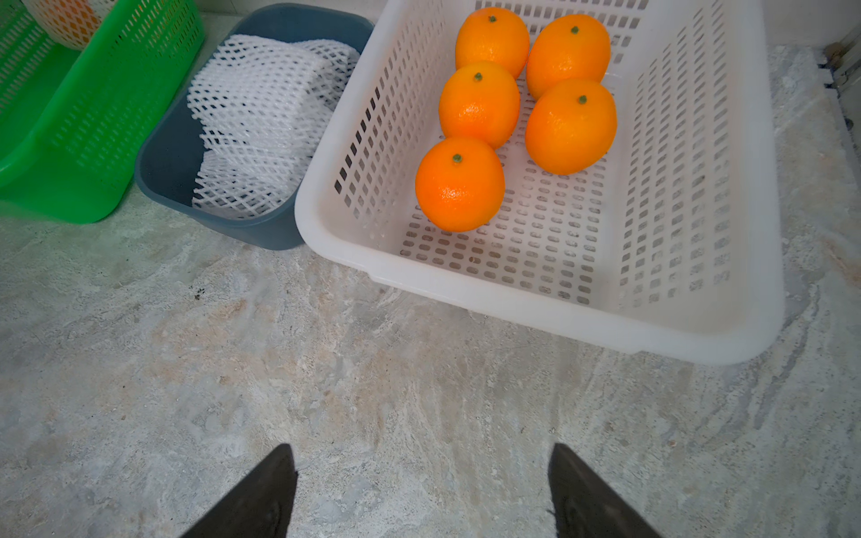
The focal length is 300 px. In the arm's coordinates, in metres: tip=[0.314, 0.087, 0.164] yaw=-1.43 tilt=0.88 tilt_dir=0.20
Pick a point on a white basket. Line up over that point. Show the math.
White basket: at (626, 256)
Going straight down, the gripper lands at: (432, 440)
Gap right in the picture ≈ 0.164 m
Gap up in the picture ≈ 0.132 m
Picture right, in the arm's axes = (cos(yaw), sin(yaw)) = (cos(-1.43), sin(-1.43)) = (0.140, -0.990)
Picture up, in the arm's axes = (-sin(yaw), cos(yaw)) = (0.990, 0.140)
Move = gap right × picture right + gap up × picture up = 0.164 × (0.140, -0.990) + 0.132 × (0.990, 0.140) = (0.154, -0.144) m
Target = tip + move = (0.314, 0.087) + (0.154, -0.144) = (0.468, -0.057) m
Length of the move = √(0.154² + (-0.144)²) = 0.211 m
Lined up before the move (within 0.02 m)? 0.211 ≥ 0.02, so no
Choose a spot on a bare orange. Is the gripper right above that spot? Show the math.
Bare orange: at (480, 99)
Going straight down, the gripper lands at: (432, 440)
Gap right in the picture ≈ 0.047 m
Gap up in the picture ≈ 0.253 m
Picture right, in the arm's axes = (cos(yaw), sin(yaw)) = (cos(-1.43), sin(-1.43)) = (0.140, -0.990)
Picture up, in the arm's axes = (-sin(yaw), cos(yaw)) = (0.990, 0.140)
Move = gap right × picture right + gap up × picture up = 0.047 × (0.140, -0.990) + 0.253 × (0.990, 0.140) = (0.257, -0.011) m
Target = tip + move = (0.314, 0.087) + (0.257, -0.011) = (0.571, 0.076) m
Length of the move = √(0.257² + (-0.011)²) = 0.257 m
Lined up (within 0.02 m)? 0.257 ≥ 0.02, so no
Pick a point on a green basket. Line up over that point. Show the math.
Green basket: at (85, 103)
Going straight down, the gripper lands at: (432, 440)
Gap right in the picture ≈ -0.315 m
Gap up in the picture ≈ 0.263 m
Picture right, in the arm's axes = (cos(yaw), sin(yaw)) = (cos(-1.43), sin(-1.43)) = (0.140, -0.990)
Picture up, in the arm's axes = (-sin(yaw), cos(yaw)) = (0.990, 0.140)
Move = gap right × picture right + gap up × picture up = -0.315 × (0.140, -0.990) + 0.263 × (0.990, 0.140) = (0.216, 0.349) m
Target = tip + move = (0.314, 0.087) + (0.216, 0.349) = (0.530, 0.436) m
Length of the move = √(0.216² + 0.349²) = 0.410 m
Lined up before the move (within 0.02 m)? 0.410 ≥ 0.02, so no
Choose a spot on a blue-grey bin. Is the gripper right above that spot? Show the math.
Blue-grey bin: at (171, 152)
Going straight down, the gripper lands at: (432, 440)
Gap right in the picture ≈ -0.244 m
Gap up in the picture ≈ 0.232 m
Picture right, in the arm's axes = (cos(yaw), sin(yaw)) = (cos(-1.43), sin(-1.43)) = (0.140, -0.990)
Picture up, in the arm's axes = (-sin(yaw), cos(yaw)) = (0.990, 0.140)
Move = gap right × picture right + gap up × picture up = -0.244 × (0.140, -0.990) + 0.232 × (0.990, 0.140) = (0.196, 0.274) m
Target = tip + move = (0.314, 0.087) + (0.196, 0.274) = (0.510, 0.361) m
Length of the move = √(0.196² + 0.274²) = 0.337 m
Lined up (within 0.02 m)? 0.337 ≥ 0.02, so no
